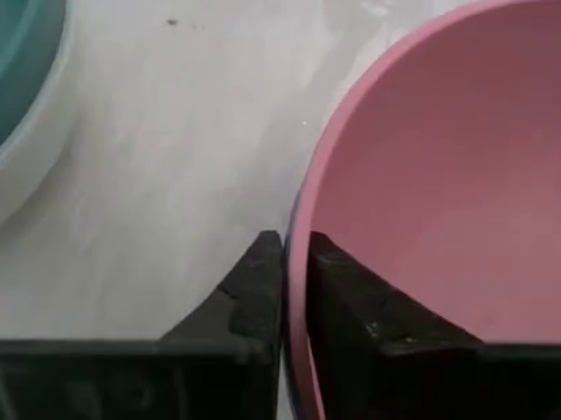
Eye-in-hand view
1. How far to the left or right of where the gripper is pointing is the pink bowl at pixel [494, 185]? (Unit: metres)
0.069 metres right
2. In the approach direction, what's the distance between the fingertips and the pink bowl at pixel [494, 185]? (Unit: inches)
1.5 inches
